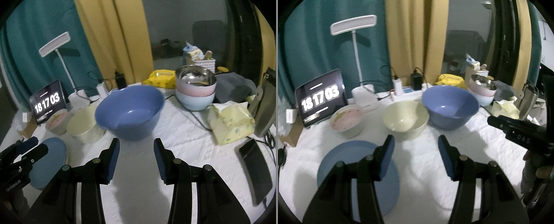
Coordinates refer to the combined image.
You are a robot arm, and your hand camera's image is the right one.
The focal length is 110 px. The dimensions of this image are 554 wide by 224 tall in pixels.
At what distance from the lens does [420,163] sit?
0.735ft

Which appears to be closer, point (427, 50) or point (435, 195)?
point (435, 195)

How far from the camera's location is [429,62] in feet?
1.391

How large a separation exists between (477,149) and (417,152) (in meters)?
0.163

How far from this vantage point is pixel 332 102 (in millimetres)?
328

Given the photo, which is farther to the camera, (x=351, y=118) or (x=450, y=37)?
(x=450, y=37)

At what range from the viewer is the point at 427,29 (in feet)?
1.119

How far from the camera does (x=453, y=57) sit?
2.372 ft

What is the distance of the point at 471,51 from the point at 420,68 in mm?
727

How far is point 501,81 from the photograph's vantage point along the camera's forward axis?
810 mm

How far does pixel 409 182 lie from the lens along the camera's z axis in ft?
0.610

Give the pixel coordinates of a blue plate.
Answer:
(350, 160)

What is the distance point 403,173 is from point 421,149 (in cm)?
7.6

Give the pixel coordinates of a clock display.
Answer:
(320, 98)

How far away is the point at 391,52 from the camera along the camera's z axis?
0.379m

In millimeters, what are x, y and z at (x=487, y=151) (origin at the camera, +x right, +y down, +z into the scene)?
(197, 112, 226)

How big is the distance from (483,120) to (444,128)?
0.550 ft

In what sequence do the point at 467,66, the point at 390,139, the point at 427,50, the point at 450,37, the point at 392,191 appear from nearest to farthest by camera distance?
the point at 390,139 < the point at 392,191 < the point at 427,50 < the point at 467,66 < the point at 450,37

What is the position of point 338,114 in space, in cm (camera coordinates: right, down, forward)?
(-25.6, 1.0, 28.6)
